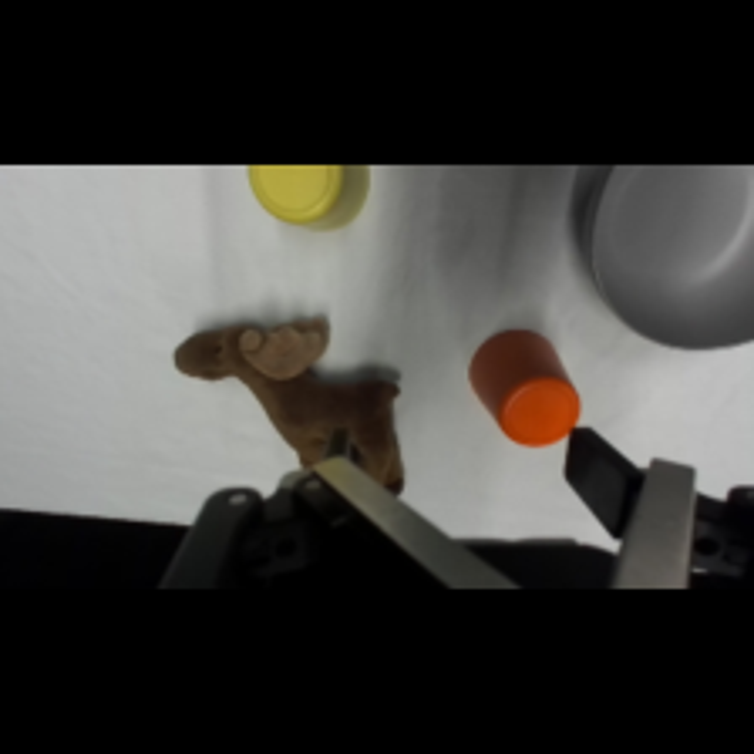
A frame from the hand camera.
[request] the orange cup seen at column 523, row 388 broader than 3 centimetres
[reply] yes
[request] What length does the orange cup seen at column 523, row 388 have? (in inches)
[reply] around 3.7 inches
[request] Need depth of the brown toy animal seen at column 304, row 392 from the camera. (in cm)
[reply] around 33.7 centimetres
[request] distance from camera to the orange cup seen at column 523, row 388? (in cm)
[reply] around 29.1 centimetres
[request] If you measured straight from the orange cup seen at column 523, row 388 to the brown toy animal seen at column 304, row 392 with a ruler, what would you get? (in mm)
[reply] around 171 millimetres
